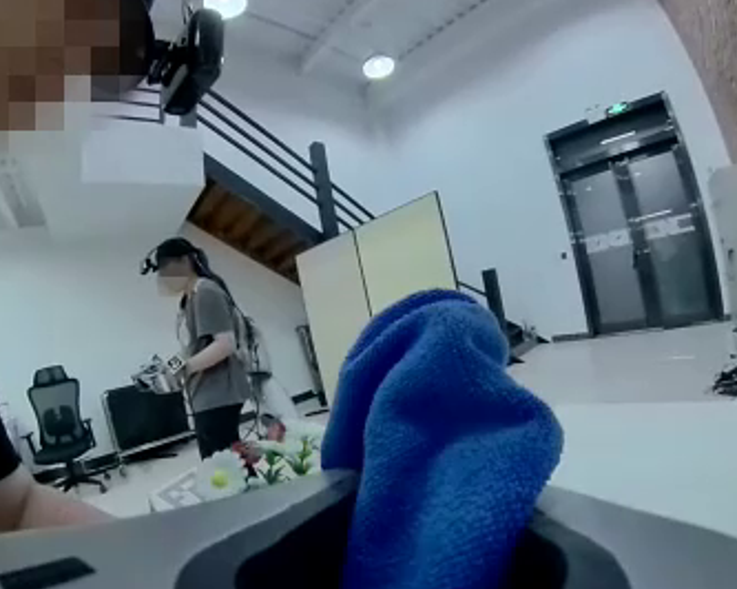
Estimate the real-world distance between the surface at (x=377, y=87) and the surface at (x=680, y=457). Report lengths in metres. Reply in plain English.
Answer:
My estimate is 7.98m.
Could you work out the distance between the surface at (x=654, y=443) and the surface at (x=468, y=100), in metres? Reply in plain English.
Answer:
6.34m
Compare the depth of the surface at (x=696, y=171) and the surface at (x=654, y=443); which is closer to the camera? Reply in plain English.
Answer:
The surface at (x=654, y=443) is in front.
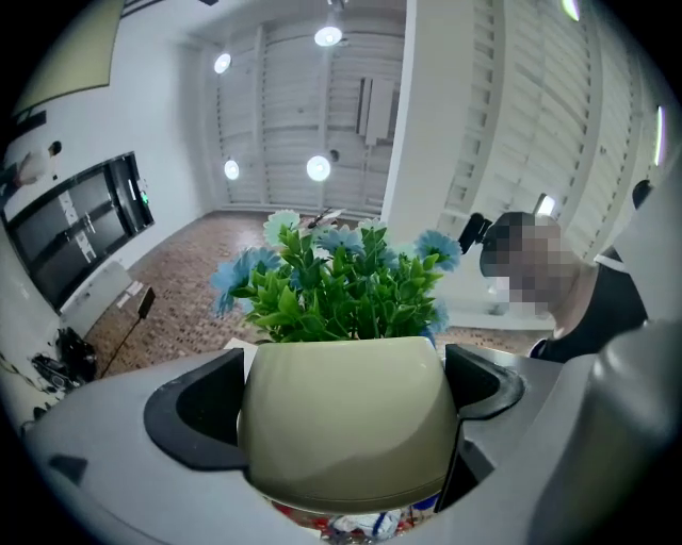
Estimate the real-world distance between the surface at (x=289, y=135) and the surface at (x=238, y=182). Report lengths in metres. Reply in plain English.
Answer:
My estimate is 2.41m.
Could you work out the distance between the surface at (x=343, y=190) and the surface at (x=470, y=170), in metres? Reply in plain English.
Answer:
3.77m
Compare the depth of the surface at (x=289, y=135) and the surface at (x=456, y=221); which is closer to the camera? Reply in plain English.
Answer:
The surface at (x=456, y=221) is in front.
